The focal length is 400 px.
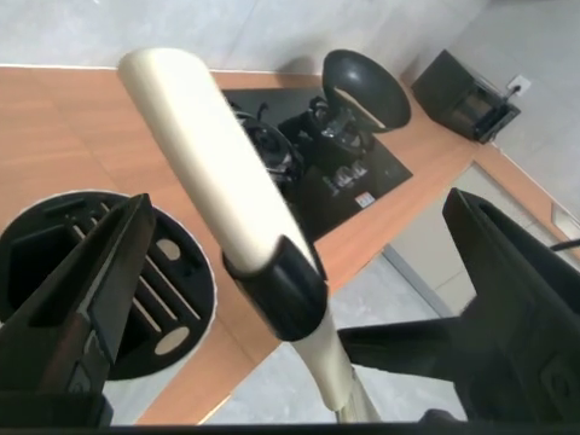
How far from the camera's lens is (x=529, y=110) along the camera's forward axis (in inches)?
69.09

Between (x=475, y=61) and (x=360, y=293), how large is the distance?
1.162 m

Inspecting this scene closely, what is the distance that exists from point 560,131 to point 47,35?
6.220ft

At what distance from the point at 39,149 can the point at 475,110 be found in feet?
5.202

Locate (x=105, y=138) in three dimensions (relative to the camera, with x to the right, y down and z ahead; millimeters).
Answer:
(-277, -119, 579)

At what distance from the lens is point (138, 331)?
9.16 inches

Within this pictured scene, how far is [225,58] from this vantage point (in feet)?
2.718

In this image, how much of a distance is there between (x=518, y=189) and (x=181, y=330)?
175.6cm

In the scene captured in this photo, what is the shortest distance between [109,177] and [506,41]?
181.8cm

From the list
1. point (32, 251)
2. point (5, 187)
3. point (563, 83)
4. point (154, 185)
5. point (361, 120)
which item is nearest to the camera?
point (32, 251)

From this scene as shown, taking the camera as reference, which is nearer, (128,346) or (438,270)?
(128,346)

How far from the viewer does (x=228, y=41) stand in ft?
2.611

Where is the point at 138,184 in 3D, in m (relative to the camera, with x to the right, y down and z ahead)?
(-0.218, -0.048, 0.557)

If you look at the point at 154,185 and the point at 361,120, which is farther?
the point at 361,120

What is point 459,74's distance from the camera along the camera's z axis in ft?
5.098

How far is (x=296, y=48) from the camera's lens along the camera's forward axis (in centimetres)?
98.2

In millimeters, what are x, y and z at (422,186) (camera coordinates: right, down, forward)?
(364, -85, 1115)

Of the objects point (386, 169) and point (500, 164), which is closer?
point (386, 169)

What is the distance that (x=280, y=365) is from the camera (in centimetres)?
140.5

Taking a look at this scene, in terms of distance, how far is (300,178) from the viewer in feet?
2.544

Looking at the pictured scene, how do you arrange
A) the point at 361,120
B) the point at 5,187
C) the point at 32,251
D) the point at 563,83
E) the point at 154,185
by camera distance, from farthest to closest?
the point at 563,83 → the point at 361,120 → the point at 154,185 → the point at 5,187 → the point at 32,251

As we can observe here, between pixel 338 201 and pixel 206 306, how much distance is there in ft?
1.851

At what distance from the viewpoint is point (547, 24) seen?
1652 mm
